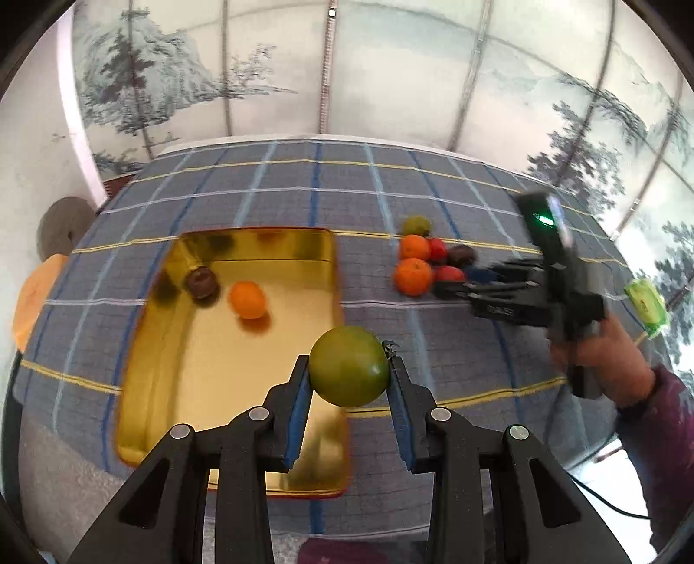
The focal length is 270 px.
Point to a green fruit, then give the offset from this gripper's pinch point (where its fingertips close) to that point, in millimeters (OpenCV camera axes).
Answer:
[348,367], offset (1, -4, -22)

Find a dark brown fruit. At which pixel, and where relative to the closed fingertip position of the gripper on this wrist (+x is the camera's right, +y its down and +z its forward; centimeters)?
(202, 283), offset (-14.8, -4.5, 11.3)

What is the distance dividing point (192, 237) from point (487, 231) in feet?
1.35

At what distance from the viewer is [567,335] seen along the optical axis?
0.16m

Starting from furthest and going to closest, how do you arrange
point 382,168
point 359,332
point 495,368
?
point 382,168
point 495,368
point 359,332

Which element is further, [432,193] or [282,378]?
[432,193]

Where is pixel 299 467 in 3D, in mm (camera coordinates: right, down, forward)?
(-38, 134, 173)

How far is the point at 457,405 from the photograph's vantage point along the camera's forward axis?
211 millimetres

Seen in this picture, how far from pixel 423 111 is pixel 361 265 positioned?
80.0 centimetres

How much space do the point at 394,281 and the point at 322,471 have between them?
0.20 m

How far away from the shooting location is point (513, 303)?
17.7cm

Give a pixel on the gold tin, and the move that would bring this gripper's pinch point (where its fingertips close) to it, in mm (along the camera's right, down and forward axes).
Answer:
[174, 346], offset (-170, 17, 88)

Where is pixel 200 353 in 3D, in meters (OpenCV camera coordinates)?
(-0.139, 0.057, 0.219)

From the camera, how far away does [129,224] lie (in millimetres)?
322

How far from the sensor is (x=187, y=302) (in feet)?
0.82

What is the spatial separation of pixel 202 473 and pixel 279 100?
1.09 metres

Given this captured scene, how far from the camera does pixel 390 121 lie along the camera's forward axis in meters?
0.80

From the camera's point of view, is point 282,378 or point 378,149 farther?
point 378,149

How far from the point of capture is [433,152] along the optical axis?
55.9cm

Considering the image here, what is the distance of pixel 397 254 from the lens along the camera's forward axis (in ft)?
1.05

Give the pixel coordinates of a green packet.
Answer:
[645, 303]
